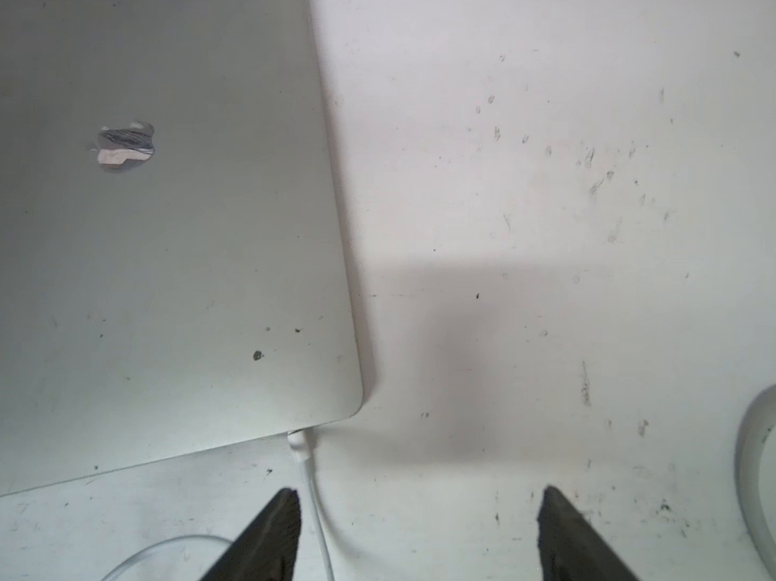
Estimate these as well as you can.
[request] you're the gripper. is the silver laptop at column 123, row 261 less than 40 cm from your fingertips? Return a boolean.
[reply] true
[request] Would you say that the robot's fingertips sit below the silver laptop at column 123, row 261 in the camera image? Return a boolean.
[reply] true
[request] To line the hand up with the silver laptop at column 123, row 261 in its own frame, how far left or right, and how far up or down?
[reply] left: 14.5 cm; up: 2.5 cm
